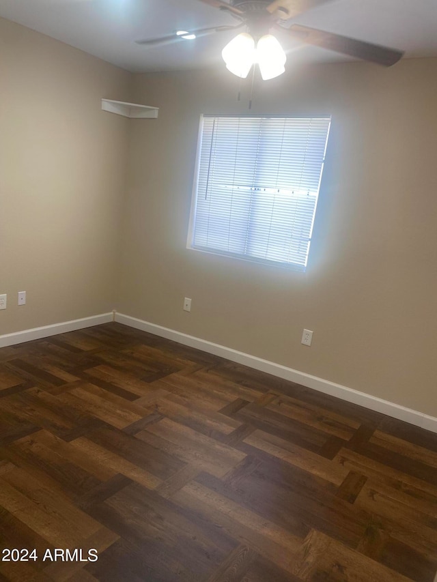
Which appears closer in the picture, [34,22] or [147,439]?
[147,439]

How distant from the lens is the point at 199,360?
3.52 metres

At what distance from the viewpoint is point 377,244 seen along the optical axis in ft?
9.50

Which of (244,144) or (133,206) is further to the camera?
(133,206)

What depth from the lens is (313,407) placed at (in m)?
2.95

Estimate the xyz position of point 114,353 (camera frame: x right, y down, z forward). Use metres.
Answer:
(-0.87, 0.52, 3.46)

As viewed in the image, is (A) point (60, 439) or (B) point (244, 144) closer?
(A) point (60, 439)

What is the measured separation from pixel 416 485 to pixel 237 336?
1.74m

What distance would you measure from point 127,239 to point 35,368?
1611mm

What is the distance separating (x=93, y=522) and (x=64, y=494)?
22cm

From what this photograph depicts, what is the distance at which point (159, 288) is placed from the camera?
396cm

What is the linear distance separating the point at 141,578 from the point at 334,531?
2.82 ft

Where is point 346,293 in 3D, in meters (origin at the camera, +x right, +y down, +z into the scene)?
(0.94, 0.02, 3.04)

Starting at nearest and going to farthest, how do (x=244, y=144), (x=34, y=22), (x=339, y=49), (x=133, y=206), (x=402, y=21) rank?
(x=339, y=49), (x=402, y=21), (x=34, y=22), (x=244, y=144), (x=133, y=206)

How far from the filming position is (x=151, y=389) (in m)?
2.92

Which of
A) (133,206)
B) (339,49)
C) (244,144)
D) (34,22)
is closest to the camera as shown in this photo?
(339,49)

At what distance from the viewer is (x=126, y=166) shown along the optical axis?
13.1 feet

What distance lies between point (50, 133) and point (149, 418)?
2311mm

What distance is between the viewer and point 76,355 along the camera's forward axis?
3.29 m

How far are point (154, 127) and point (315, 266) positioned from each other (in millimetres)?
1966

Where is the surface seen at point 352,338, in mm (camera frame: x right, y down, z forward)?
(988, 352, 3055)

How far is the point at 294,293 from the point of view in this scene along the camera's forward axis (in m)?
3.26

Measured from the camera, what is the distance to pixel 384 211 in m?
2.85
